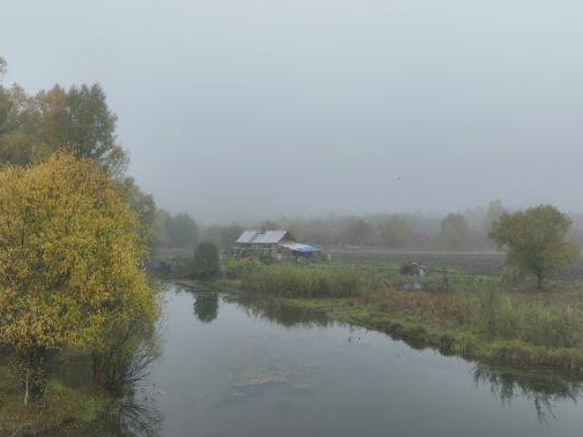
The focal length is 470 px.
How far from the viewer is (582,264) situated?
7243 cm

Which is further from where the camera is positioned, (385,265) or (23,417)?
(385,265)

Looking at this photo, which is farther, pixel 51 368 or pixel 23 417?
pixel 51 368

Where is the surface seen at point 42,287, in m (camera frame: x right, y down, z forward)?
(-8.81, 2.45, 16.48)

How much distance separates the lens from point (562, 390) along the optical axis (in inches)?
906

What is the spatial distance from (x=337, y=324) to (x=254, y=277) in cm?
2001

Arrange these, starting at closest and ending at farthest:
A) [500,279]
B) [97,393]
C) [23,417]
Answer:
1. [23,417]
2. [97,393]
3. [500,279]

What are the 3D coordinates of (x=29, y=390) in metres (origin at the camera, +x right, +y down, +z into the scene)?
(-9.95, 6.53, 17.71)

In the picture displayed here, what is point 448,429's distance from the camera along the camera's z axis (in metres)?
19.1

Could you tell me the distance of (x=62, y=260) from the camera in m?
16.8

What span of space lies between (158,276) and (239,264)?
13.4 m

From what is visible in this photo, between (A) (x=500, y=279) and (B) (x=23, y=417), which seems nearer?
(B) (x=23, y=417)

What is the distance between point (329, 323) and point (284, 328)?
3954mm

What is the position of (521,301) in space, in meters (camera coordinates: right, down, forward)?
(18.92, 6.86, 39.42)

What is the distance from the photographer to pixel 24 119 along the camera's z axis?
143 feet

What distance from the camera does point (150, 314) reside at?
62.0 feet

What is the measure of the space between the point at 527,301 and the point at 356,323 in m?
14.3

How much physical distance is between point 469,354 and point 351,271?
23776 mm

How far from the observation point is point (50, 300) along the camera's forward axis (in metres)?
16.3

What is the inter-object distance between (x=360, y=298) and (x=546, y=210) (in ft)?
66.2

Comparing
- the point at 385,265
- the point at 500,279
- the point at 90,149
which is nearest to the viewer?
the point at 90,149

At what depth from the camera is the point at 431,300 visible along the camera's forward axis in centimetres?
3991

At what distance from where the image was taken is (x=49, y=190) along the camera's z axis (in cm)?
1735
